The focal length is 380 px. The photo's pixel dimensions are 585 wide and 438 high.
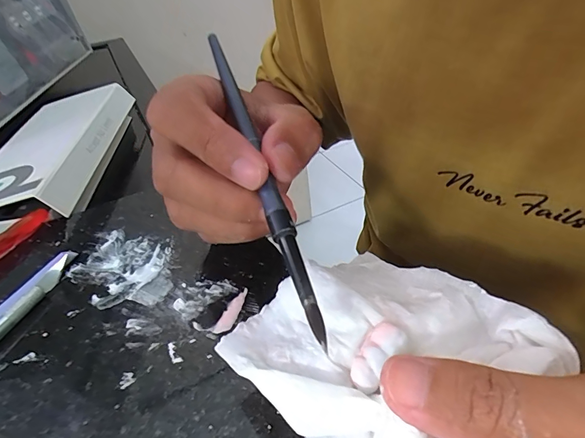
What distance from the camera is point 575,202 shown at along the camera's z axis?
170mm

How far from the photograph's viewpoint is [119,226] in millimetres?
242

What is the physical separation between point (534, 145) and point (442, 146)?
0.163 ft

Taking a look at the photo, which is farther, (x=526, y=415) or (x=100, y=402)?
(x=100, y=402)

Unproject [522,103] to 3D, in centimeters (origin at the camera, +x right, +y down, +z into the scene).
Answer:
(9.9, -5.0, 16.4)

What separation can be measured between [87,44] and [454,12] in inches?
22.65

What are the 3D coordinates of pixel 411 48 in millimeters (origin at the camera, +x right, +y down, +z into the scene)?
(62, -88, 198)

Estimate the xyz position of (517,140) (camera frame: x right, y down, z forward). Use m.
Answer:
(0.103, -0.036, 0.174)

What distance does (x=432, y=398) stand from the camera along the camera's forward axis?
0.327 ft

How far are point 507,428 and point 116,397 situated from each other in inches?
5.47

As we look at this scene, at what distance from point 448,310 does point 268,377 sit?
0.217 feet

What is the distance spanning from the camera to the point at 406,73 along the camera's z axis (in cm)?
20.8

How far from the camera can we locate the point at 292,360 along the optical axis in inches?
4.96

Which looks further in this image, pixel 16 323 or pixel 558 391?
pixel 16 323

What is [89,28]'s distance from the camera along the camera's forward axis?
0.58 m

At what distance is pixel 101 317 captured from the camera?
0.19 meters

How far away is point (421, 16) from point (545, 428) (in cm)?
17.7

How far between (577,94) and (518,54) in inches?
1.08

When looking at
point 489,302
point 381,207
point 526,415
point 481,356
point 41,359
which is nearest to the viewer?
point 526,415

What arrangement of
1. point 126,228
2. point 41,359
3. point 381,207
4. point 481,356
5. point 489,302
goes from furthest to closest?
1. point 381,207
2. point 126,228
3. point 41,359
4. point 489,302
5. point 481,356

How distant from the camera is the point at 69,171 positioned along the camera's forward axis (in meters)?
0.28

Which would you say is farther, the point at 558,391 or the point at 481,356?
the point at 481,356

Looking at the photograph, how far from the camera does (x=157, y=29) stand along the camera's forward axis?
0.75 metres
